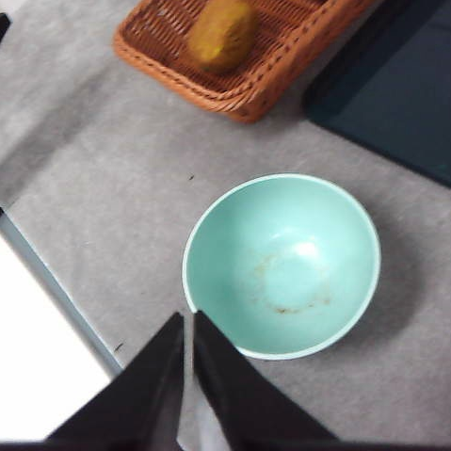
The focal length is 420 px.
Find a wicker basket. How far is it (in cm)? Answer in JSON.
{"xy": [267, 69], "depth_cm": 32.2}
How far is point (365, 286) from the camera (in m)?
0.24
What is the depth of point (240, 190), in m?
0.29
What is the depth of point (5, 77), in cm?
58.0
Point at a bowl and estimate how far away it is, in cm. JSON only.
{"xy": [282, 253], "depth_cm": 31.5}
